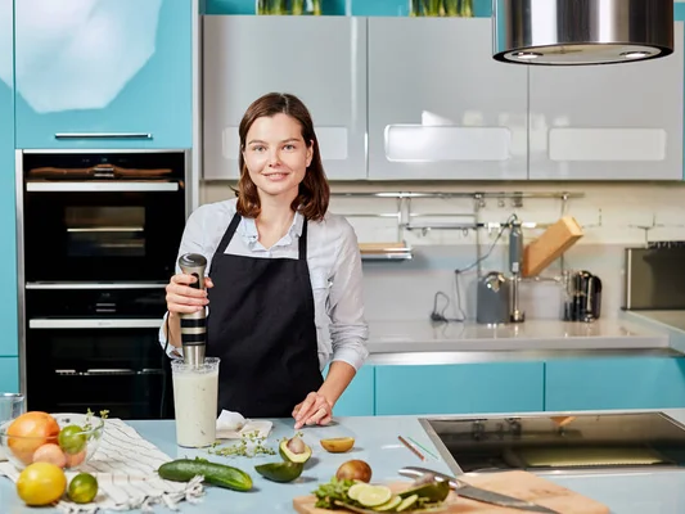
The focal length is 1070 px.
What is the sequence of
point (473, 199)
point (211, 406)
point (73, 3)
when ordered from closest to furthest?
point (211, 406), point (73, 3), point (473, 199)

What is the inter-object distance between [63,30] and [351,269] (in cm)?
178

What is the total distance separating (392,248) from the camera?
4315 mm

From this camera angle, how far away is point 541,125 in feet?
13.8

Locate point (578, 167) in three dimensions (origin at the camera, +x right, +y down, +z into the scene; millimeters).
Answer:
(940, -355, 4232)

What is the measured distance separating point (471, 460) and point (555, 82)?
7.98 ft

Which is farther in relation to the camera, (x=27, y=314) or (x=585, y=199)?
(x=585, y=199)

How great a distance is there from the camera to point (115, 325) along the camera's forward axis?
3912 millimetres

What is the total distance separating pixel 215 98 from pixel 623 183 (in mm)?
1816

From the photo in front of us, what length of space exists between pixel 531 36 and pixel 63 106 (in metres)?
2.31

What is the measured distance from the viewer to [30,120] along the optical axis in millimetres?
3881

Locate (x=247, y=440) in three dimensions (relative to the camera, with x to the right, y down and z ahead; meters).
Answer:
(-0.20, 0.38, 2.21)

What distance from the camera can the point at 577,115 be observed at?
4.22 m

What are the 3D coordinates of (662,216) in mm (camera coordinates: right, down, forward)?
(1403, -177, 4667)

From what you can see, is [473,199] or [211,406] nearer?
[211,406]

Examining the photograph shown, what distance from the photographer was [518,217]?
15.0 ft

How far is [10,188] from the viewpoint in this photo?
3889 millimetres

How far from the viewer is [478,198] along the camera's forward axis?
453 centimetres

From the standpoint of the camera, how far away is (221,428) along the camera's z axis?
225 cm

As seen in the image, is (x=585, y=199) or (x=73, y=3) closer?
(x=73, y=3)

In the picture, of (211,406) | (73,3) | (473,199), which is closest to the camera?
(211,406)

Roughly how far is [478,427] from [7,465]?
1019 mm

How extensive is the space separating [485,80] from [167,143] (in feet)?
4.14
